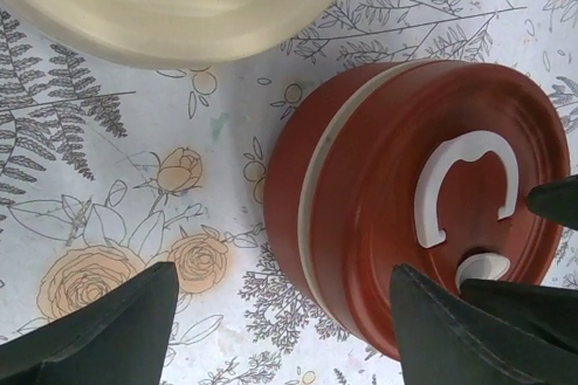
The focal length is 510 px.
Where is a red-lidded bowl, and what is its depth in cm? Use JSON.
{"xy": [366, 130], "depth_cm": 16.3}
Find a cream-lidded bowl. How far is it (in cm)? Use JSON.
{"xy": [163, 1], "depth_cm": 12.2}
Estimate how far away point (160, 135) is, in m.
0.19
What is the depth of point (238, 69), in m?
0.20
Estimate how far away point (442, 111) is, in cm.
16.9
